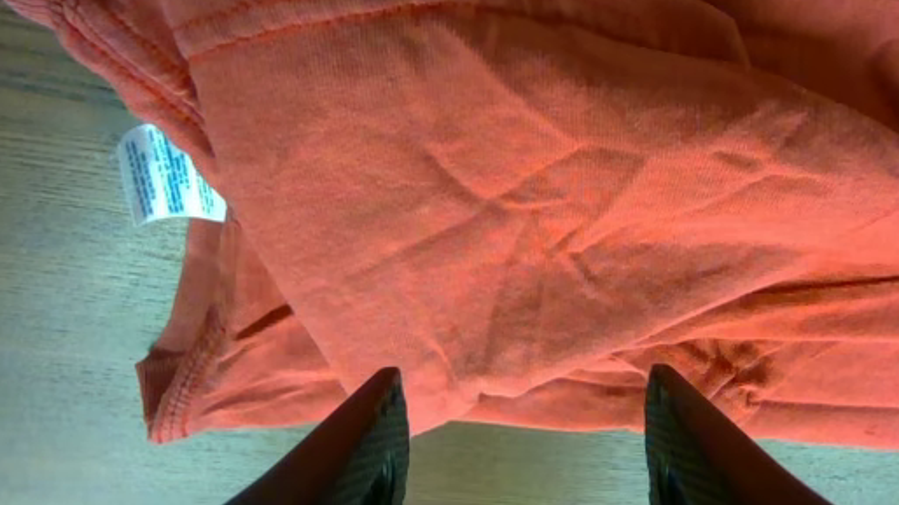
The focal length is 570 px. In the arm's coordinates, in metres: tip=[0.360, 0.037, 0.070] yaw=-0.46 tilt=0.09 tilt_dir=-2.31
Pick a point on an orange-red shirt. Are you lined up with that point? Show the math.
Orange-red shirt: at (634, 177)
Where the gripper would land: (531, 239)
Gap right in the image ≈ 0.021 m
Gap up in the image ≈ 0.020 m
Image right, in the arm's axes = (cos(yaw), sin(yaw)) = (cos(-0.46), sin(-0.46)) = (0.896, -0.444)
Image up, in the arm's axes = (-sin(yaw), cos(yaw)) = (0.444, 0.896)
Move = gap right × image right + gap up × image up = 0.021 × (0.896, -0.444) + 0.020 × (0.444, 0.896) = (0.028, 0.009) m
Target = tip + move = (0.360, 0.037) + (0.028, 0.009) = (0.388, 0.046) m
Length of the move = √(0.028² + 0.009²) = 0.029 m
Lined up (within 0.02 m)? 0.029 ≥ 0.02, so no
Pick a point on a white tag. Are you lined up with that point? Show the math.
White tag: at (167, 177)
Where the gripper would land: (531, 239)
Gap right in the image ≈ -0.099 m
Gap up in the image ≈ 0.003 m
Image right, in the arm's axes = (cos(yaw), sin(yaw)) = (cos(-0.46), sin(-0.46)) = (0.896, -0.444)
Image up, in the arm's axes = (-sin(yaw), cos(yaw)) = (0.444, 0.896)
Move = gap right × image right + gap up × image up = -0.099 × (0.896, -0.444) + 0.003 × (0.444, 0.896) = (-0.087, 0.047) m
Target = tip + move = (0.360, 0.037) + (-0.087, 0.047) = (0.273, 0.084) m
Length of the move = √((-0.087)² + 0.047²) = 0.099 m
Lined up (within 0.02 m)? 0.099 ≥ 0.02, so no
